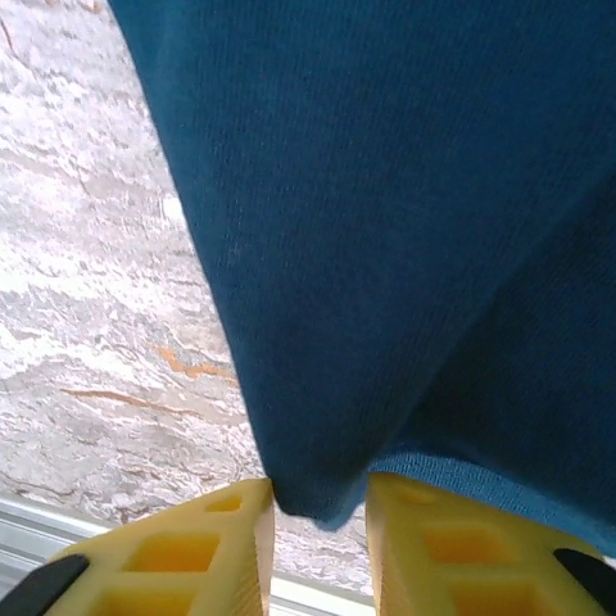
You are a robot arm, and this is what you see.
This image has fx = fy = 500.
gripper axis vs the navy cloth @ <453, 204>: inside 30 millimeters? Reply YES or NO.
NO
